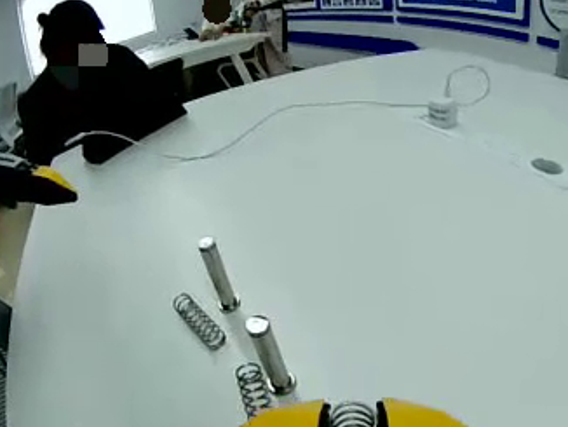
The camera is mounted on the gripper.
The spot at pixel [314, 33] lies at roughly 381.1 cm from the camera.
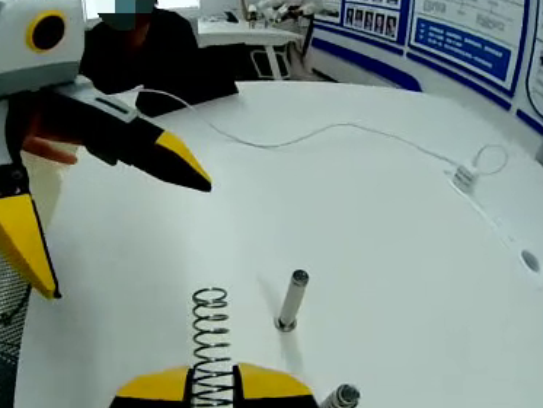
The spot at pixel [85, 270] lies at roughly 23.8 cm from the camera.
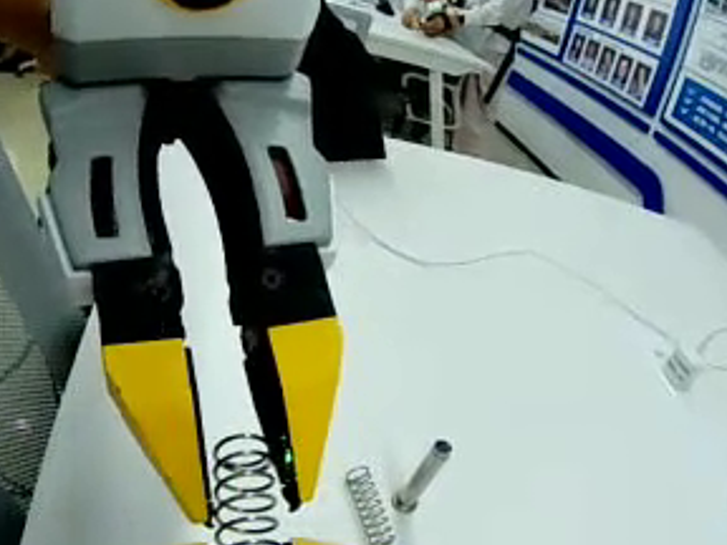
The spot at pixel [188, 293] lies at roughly 41.0 cm from the camera.
